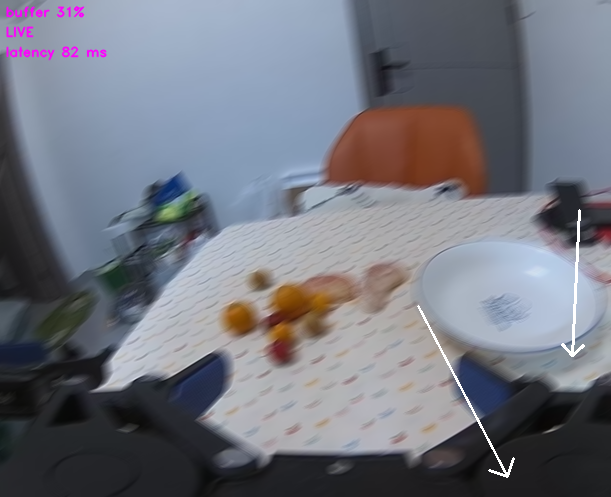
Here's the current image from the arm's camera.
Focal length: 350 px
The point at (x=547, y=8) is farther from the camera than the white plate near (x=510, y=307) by sixty-six centimetres.
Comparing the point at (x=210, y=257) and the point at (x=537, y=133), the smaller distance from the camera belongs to the point at (x=210, y=257).
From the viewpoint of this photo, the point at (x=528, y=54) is one hundred thirty-four centimetres away.
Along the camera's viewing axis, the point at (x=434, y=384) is twenty-eight centimetres out.
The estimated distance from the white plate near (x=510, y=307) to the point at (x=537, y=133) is one hundred sixty-one centimetres.
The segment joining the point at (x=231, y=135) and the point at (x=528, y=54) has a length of one hundred sixty-six centimetres.
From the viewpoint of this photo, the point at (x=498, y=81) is one hundred fifty centimetres away.
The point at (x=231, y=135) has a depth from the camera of one hundred ninety centimetres.
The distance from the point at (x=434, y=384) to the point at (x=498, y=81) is one hundred eighty-one centimetres.
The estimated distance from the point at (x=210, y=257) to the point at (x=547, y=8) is one hundred sixty-six centimetres.
